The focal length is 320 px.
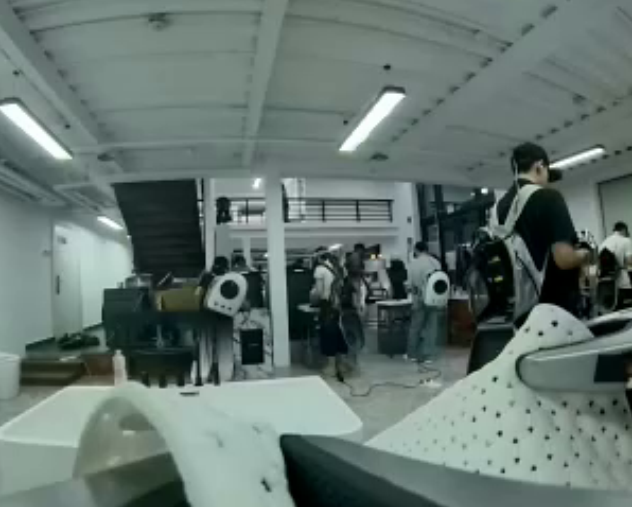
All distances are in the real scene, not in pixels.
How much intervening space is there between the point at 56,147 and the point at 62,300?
349.1cm

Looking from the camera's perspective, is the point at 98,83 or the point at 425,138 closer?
the point at 98,83

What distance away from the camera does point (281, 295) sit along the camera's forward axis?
429.4cm

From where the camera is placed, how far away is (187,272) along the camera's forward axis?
5263 millimetres

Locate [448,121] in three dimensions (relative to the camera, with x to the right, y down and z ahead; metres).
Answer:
(1.605, -1.588, 3.665)

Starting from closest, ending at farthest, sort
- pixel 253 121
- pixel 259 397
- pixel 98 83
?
pixel 259 397, pixel 98 83, pixel 253 121

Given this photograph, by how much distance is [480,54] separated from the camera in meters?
2.426

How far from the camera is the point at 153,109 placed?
288.6 cm

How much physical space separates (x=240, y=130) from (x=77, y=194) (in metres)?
2.896

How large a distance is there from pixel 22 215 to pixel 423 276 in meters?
5.790

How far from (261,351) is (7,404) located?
2.954 m

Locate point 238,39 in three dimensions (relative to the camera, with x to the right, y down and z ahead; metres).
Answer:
(-0.543, -1.631, 2.149)

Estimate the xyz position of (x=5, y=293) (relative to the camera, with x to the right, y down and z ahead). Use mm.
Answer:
(-4102, 460, 3084)

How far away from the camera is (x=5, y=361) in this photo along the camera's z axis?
2.355 metres

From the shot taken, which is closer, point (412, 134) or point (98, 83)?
point (98, 83)

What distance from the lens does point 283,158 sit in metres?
4.545

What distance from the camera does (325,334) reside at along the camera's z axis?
3.844 m

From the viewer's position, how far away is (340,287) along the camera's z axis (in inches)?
151.15

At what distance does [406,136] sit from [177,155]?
3.076 meters

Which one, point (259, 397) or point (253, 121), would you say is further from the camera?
point (253, 121)

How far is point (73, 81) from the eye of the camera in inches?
84.62

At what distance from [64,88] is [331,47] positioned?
2.264m

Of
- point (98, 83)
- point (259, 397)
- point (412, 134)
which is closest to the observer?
point (259, 397)
